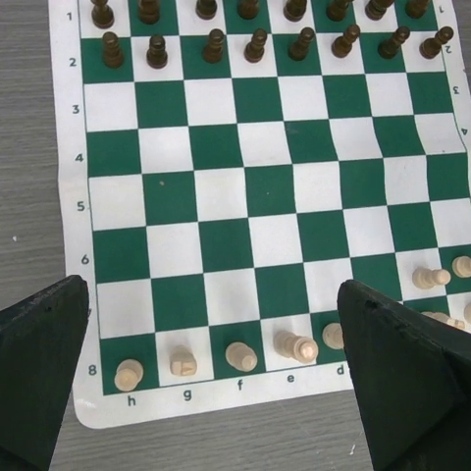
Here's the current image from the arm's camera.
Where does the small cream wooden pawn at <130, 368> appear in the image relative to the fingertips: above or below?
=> Below.
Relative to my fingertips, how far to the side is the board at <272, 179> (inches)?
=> Right 1.7 inches.
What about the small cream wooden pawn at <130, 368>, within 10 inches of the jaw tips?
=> Yes.
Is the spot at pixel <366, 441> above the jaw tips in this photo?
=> No.
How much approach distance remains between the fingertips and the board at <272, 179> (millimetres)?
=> ~155 millimetres.
